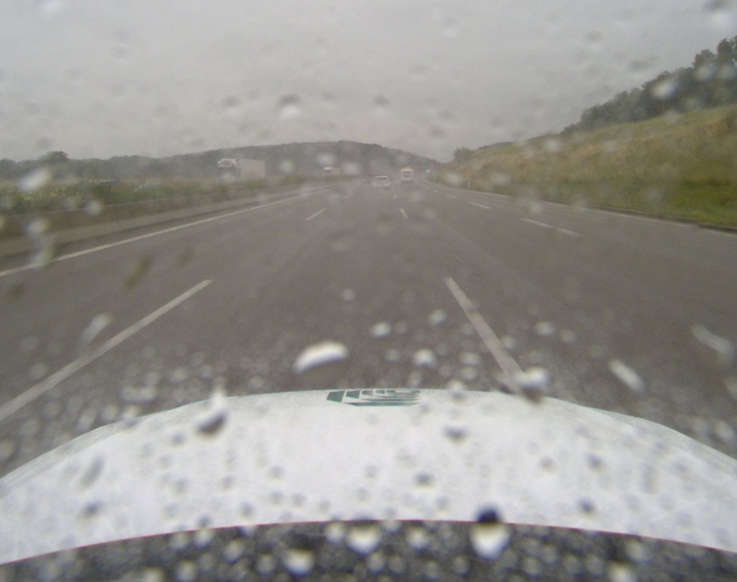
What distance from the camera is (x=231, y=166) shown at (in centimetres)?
7017

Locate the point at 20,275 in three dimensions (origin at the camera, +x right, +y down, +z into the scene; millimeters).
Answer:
(-5844, -292, 9701)

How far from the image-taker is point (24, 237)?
39.8 ft

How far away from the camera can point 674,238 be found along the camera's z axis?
1293 cm

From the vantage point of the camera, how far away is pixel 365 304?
6.99m

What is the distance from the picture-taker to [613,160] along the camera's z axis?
3651cm

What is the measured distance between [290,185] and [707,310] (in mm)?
43482

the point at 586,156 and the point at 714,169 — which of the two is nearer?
the point at 714,169

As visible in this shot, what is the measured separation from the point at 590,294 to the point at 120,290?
6326 millimetres

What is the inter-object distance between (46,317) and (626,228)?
1376 centimetres

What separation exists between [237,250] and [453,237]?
5.16 meters

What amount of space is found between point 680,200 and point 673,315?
2119cm

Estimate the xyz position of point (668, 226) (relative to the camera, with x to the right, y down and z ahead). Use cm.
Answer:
(793, -172, 1516)

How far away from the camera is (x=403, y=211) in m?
24.2

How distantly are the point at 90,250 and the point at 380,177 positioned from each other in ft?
142

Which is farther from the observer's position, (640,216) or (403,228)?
(640,216)

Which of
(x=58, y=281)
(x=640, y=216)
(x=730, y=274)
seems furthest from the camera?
(x=640, y=216)

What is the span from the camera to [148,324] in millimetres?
6324

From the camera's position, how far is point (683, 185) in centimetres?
2554

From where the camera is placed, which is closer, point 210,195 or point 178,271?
point 178,271

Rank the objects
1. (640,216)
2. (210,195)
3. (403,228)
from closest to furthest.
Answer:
(403,228) → (640,216) → (210,195)

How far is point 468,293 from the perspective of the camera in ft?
24.9

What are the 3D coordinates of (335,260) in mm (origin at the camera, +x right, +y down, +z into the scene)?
(-626, -593, 10633)
